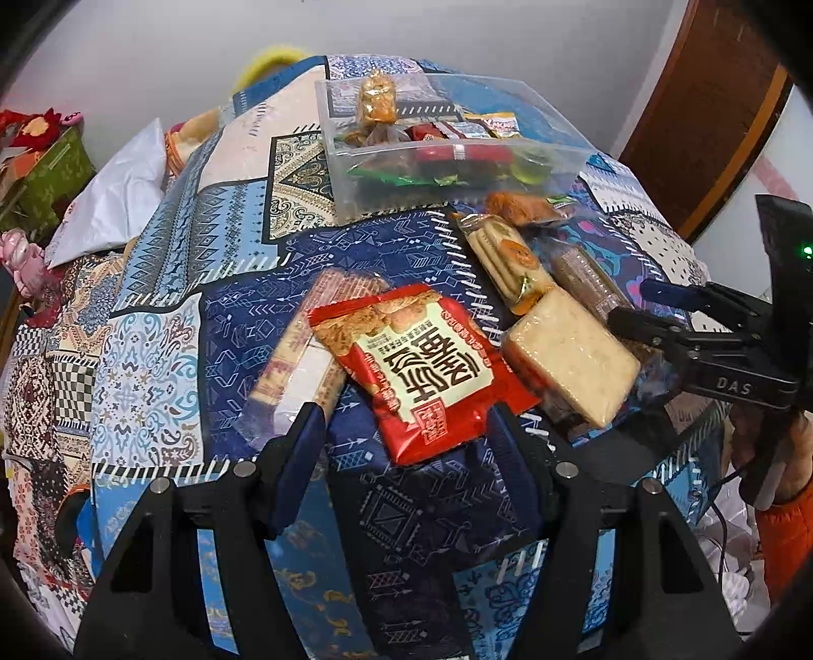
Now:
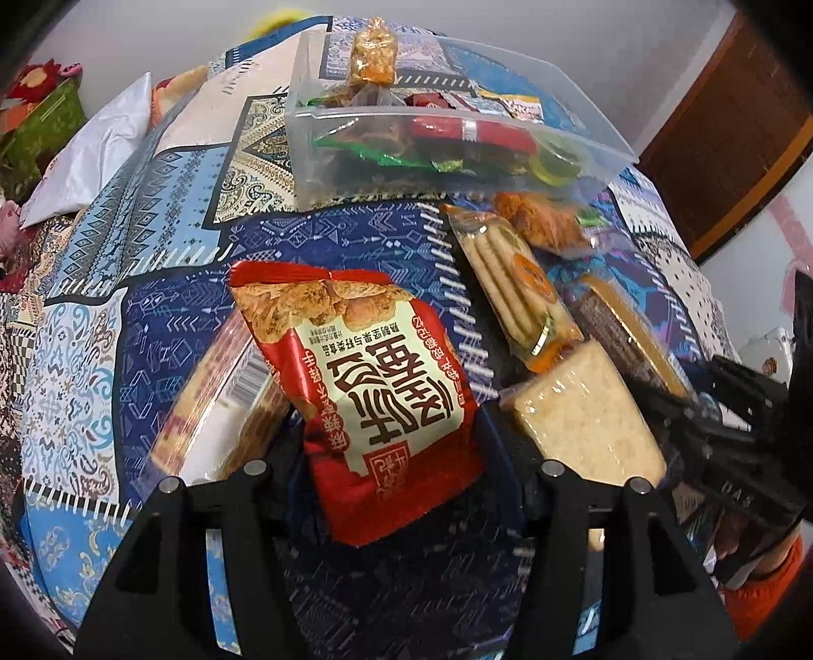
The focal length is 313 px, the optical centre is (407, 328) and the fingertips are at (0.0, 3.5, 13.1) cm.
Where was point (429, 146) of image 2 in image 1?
[430, 168]
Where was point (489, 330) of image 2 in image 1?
[492, 292]
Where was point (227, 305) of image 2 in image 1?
[297, 294]
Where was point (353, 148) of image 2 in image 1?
[375, 175]
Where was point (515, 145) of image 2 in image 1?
[497, 158]
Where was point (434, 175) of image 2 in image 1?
[437, 189]
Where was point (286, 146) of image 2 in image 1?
[316, 177]
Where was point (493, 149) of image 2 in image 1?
[479, 163]
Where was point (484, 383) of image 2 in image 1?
[492, 326]
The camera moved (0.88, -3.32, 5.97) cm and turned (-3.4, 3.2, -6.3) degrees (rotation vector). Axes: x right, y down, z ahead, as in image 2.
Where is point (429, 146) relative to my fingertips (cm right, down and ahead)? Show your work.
Same point in image 1: (430, 168)
Lens distortion: too large to triangulate
Estimated depth ≈ 16.2 cm
Right of the camera ≈ 1.3 cm
Down from the camera ≈ -10.7 cm
From the fingertips = (right, down, depth) − fingertips = (1.3, -10.7, 16.2) − (0.0, 3.5, 13.1) = (1.3, -14.2, 3.1) cm
Between the fingers? no
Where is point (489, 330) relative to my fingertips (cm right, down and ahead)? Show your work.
Same point in image 1: (492, 292)
Lens distortion: small
With the camera's turn undone = (492, 292) rotated by (3.4, -3.2, 6.3) degrees = (479, 282)
Disparity in y = 282 − 330 = -48 px
Pixels from centre = 282 − 328 = -46 px
Depth = (focal length × move down − pixels from centre × move ahead) ÷ disparity = (313 × (-3.32) − (-46) × 5.97) ÷ (-48) = (-1039.16 − (-274.62)) ÷ (-48) = -764.54 ÷ (-48) = 15.9 cm
Right of the camera = (x − centre x) × depth ÷ focal length = (489 − 407) × 15.9 ÷ 313 = 4.2 cm
Down from the camera = (y − centre y) × depth ÷ focal length = (330 − 328) × 15.9 ÷ 313 = 0.1 cm
From the fingertips = (right, down, depth) − fingertips = (4.2, 0.1, 15.9) − (0.0, 3.5, 13.1) = (4.2, -3.4, 2.8) cm
Between the fingers? no
